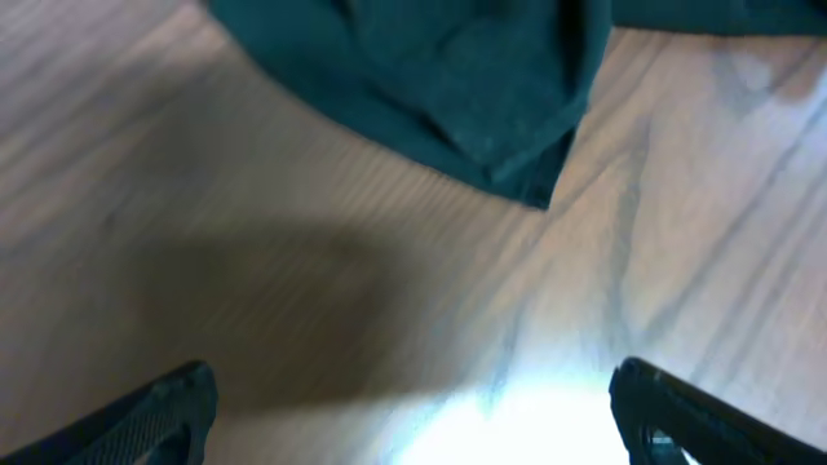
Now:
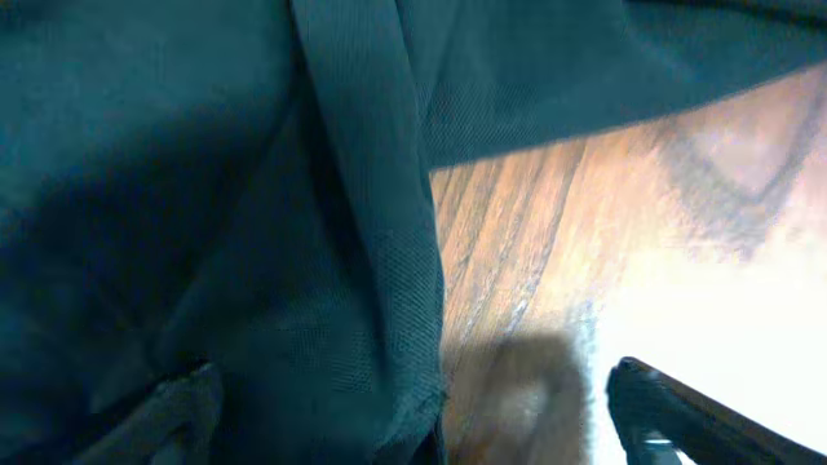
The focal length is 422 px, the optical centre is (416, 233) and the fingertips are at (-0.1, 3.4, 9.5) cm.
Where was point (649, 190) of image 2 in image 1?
[699, 72]
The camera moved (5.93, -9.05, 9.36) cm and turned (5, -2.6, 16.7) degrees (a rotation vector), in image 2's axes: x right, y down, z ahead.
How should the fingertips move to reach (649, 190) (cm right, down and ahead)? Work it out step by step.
Match in image 1: (699, 72)
Lens distortion: small
Corrected for the turn = (699, 72) rotated by (-5, 2.6, -16.7) degrees = (663, 33)
Shift in y = 33 - 190 = -157 px
Pixels from centre = 33 - 233 = -200 px
Depth = (focal length * move down - pixels from centre * move ahead) / shift = (422 * (-9.05) - (-200) * 9.36) / (-157) = (-3819.1 - (-1872)) / (-157) = -1947.1 / (-157) = 12.4 cm
Right of the camera = (x - centre x) * depth / focal length = (649 - 416) * 12.4 / 422 = 6.8 cm
Down from the camera = (y - centre y) * depth / focal length = (190 - 233) * 12.4 / 422 = -1.3 cm
Offset = (right, down, depth) - fingertips = (6.8, -1.3, 12.4) - (-0.1, 3.4, 9.5) = (6.9, -4.7, 2.9) cm
Between the fingers? no
